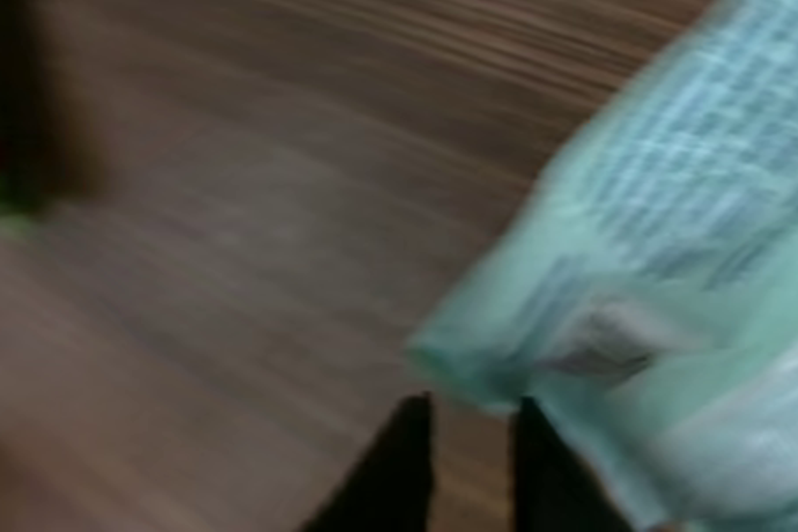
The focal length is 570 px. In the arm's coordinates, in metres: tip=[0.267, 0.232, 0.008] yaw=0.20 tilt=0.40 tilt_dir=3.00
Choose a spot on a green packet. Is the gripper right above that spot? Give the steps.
Green packet: at (749, 296)
Spot straight below the gripper: (481, 407)
Gap right in the picture: about 0.038 m
Gap up in the picture: about 0.030 m
Picture right, in the arm's axes = (cos(yaw), sin(yaw)) = (cos(0.20), sin(0.20)) = (0.980, 0.199)
Picture up, in the arm's axes = (-sin(yaw), cos(yaw)) = (-0.199, 0.980)
Move = gap right * picture right + gap up * picture up = 0.038 * (0.980, 0.199) + 0.030 * (-0.199, 0.980) = (0.031, 0.037) m
New position = tip + move = (0.267, 0.232) + (0.031, 0.037) = (0.298, 0.269) m
Length of the move = sqrt(0.031^2 + 0.037^2) = 0.048 m
Lined up (within 0.02 m)? 0.048 >= 0.02, so no
